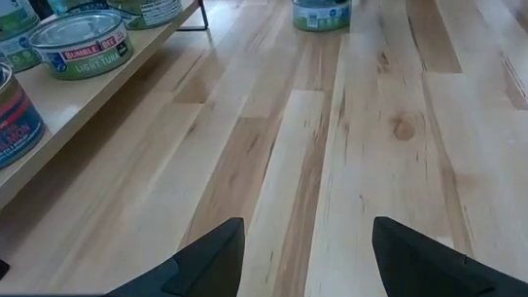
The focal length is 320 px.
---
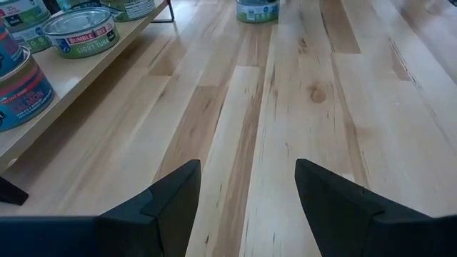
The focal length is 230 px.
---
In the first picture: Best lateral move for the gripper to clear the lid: right.
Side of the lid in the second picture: left.
